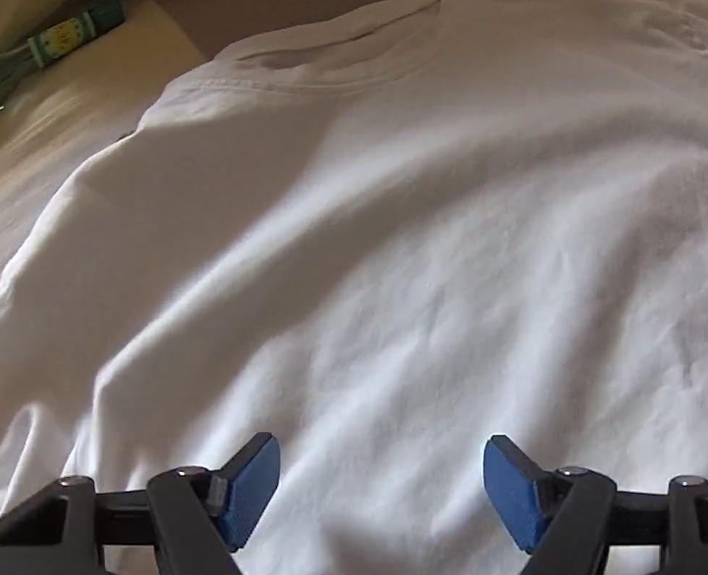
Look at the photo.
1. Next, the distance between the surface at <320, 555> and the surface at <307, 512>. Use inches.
0.6 in
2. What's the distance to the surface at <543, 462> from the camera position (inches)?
6.5 in
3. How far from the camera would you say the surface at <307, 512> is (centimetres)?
16.4 cm
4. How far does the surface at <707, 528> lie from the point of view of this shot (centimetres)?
7.5 cm
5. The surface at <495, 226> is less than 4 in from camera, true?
no
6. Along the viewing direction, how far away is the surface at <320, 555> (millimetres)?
156 mm
